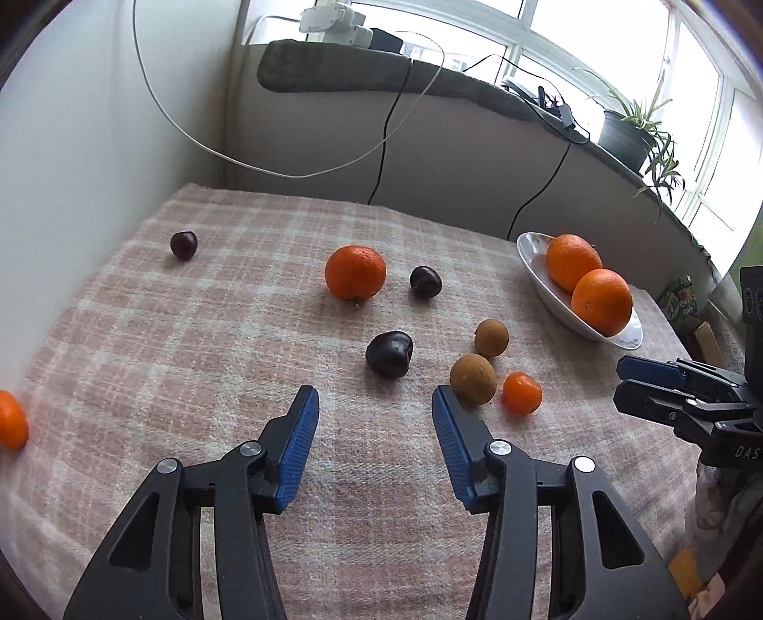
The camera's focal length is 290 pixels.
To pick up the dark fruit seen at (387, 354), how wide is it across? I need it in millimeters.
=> 25 millimeters
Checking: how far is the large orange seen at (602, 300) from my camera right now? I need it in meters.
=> 0.196 meters
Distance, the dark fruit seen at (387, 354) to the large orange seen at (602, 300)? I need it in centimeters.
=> 19.4 centimeters
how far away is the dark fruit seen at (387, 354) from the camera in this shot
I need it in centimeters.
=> 15.6 centimeters
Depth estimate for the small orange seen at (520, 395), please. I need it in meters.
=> 0.157 meters
